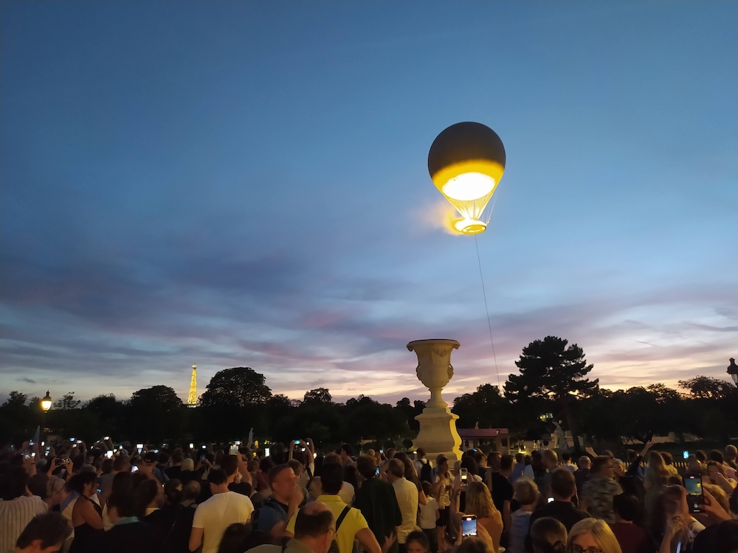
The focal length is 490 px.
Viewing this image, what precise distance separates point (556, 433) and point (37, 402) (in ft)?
240

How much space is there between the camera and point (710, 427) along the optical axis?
44906mm

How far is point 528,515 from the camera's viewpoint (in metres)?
4.48

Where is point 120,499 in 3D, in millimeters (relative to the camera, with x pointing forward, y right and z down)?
(3830, -1942, 1746)

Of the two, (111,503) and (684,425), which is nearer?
(111,503)

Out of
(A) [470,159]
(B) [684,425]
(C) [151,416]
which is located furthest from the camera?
(C) [151,416]

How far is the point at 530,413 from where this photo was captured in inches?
2387

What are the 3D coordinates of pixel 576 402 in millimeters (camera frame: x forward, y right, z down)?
(59500, 25152, 15378)

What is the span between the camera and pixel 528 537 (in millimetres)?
4188

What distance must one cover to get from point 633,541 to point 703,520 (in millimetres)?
758

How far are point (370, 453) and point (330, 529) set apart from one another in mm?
5468

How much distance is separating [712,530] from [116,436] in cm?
7943

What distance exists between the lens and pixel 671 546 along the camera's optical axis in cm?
378

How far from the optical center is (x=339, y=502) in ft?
14.5

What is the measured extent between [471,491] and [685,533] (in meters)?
1.79

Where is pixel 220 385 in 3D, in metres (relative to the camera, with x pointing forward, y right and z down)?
(66.75, -20.27, 14.84)

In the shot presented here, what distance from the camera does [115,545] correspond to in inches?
142

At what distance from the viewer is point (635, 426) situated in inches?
1939

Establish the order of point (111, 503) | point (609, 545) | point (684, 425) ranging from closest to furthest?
1. point (609, 545)
2. point (111, 503)
3. point (684, 425)

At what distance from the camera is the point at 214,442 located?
65.4 m

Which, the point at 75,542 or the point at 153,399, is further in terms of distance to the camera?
the point at 153,399

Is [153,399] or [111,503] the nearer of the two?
[111,503]

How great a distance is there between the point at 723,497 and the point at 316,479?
4.04 meters
